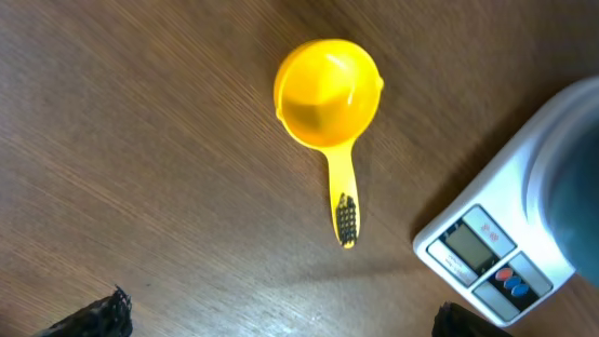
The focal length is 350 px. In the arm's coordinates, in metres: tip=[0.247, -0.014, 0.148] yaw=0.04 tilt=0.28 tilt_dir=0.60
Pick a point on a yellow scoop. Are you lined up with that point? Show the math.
Yellow scoop: at (329, 82)
Spot straight below the gripper: (231, 174)
Gap right in the picture ≈ 0.067 m
Gap up in the picture ≈ 0.062 m
Picture right, in the arm's axes = (cos(yaw), sin(yaw)) = (cos(0.04), sin(0.04)) = (0.999, 0.040)
Picture up, in the arm's axes = (-sin(yaw), cos(yaw)) = (-0.040, 0.999)
Move = gap right × picture right + gap up × picture up = 0.067 × (0.999, 0.040) + 0.062 × (-0.040, 0.999) = (0.064, 0.065) m
Target = tip + move = (0.247, -0.014) + (0.064, 0.065) = (0.311, 0.051) m
Length of the move = √(0.064² + 0.065²) = 0.091 m
Lined up (within 0.02 m)? 0.091 ≥ 0.02, so no
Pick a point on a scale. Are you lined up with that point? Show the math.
Scale: at (486, 244)
Spot straight below the gripper: (231, 174)
Gap right in the picture ≈ 0.207 m
Gap up in the picture ≈ -0.065 m
Picture right, in the arm's axes = (cos(yaw), sin(yaw)) = (cos(0.04), sin(0.04)) = (0.999, 0.040)
Picture up, in the arm's axes = (-sin(yaw), cos(yaw)) = (-0.040, 0.999)
Move = gap right × picture right + gap up × picture up = 0.207 × (0.999, 0.040) + (-0.065) × (-0.040, 0.999) = (0.209, -0.057) m
Target = tip + move = (0.247, -0.014) + (0.209, -0.057) = (0.456, -0.071) m
Length of the move = √(0.209² + (-0.057)²) = 0.217 m
Lined up (within 0.02 m)? 0.217 ≥ 0.02, so no
